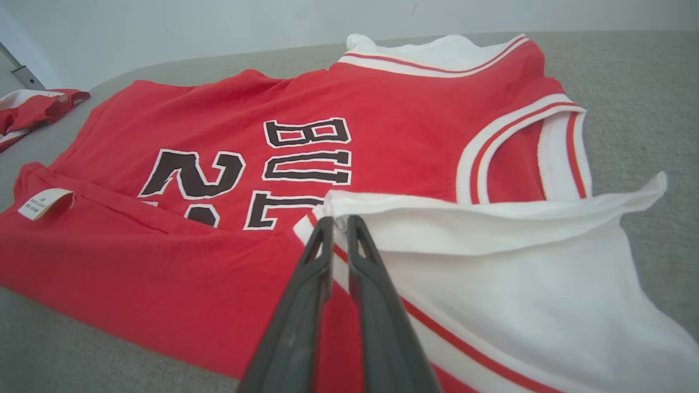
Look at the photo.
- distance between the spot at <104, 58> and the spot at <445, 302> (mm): 1051
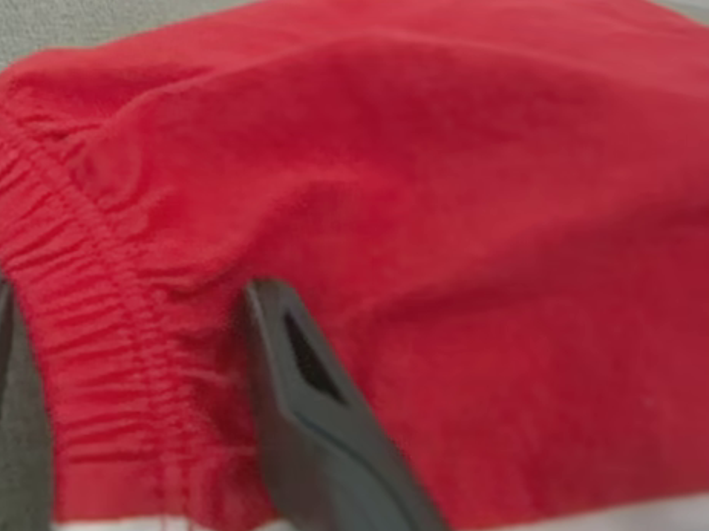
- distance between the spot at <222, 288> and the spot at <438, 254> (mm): 32
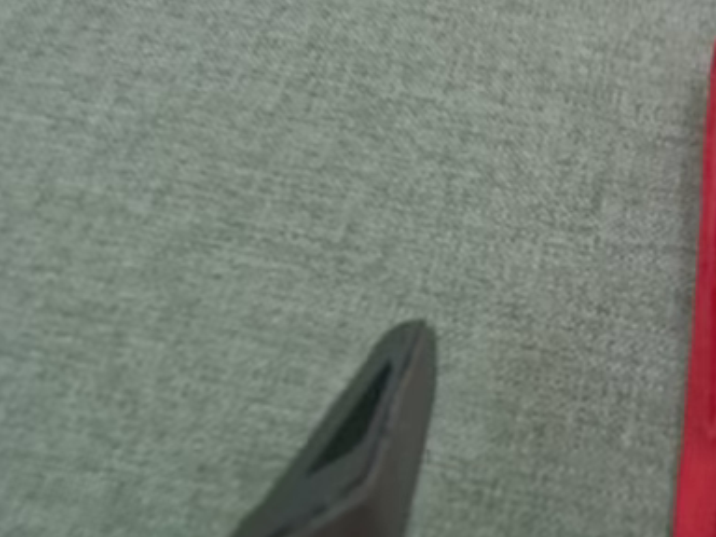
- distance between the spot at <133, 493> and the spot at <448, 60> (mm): 74
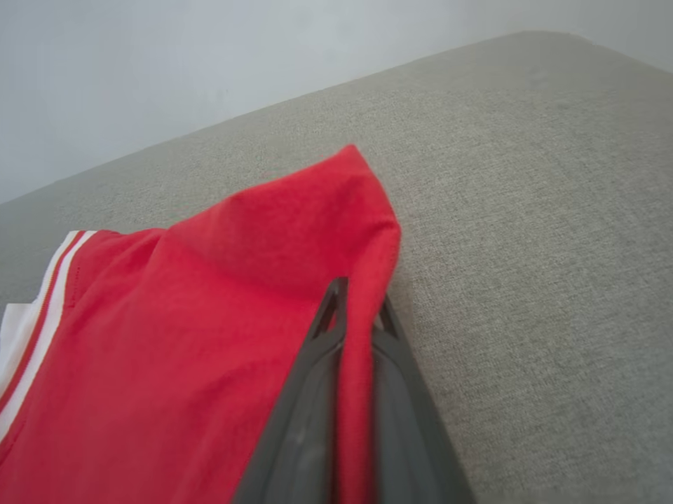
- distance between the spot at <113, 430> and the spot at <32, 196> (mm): 372
